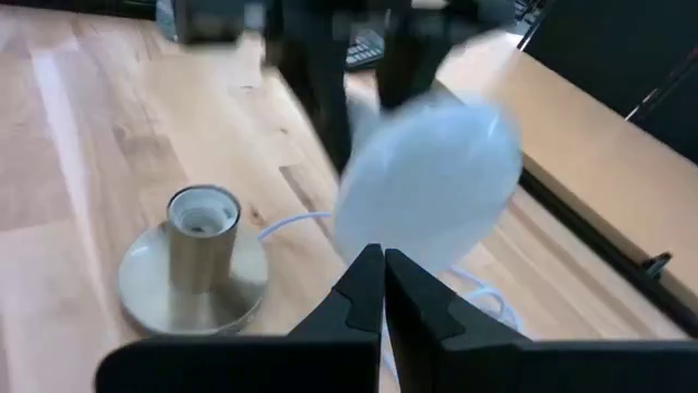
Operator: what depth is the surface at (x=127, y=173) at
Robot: Approximately 304 mm.
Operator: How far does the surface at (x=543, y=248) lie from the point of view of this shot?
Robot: Approximately 444 mm.
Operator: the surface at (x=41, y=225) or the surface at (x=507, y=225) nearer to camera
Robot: The surface at (x=41, y=225).
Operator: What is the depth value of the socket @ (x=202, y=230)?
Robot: Approximately 223 mm.
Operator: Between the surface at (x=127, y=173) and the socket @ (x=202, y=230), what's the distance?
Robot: Approximately 136 mm.
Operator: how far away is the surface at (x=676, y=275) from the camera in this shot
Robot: Approximately 475 mm.
